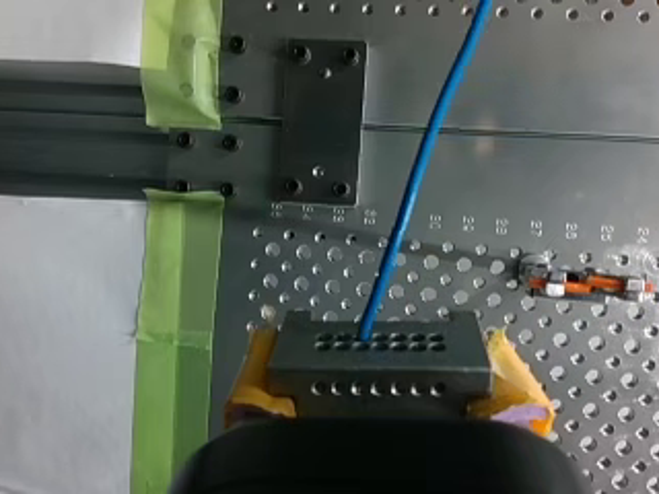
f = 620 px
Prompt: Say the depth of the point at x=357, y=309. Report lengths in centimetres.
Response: 38.3 cm

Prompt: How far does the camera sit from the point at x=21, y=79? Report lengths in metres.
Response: 0.435 m

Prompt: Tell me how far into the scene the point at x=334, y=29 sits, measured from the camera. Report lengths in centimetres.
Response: 38.5 cm

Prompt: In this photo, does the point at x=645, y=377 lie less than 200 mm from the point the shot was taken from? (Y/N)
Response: N

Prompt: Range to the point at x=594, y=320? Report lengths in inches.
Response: 14.0 in

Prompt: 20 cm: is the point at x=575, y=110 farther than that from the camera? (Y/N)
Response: Y

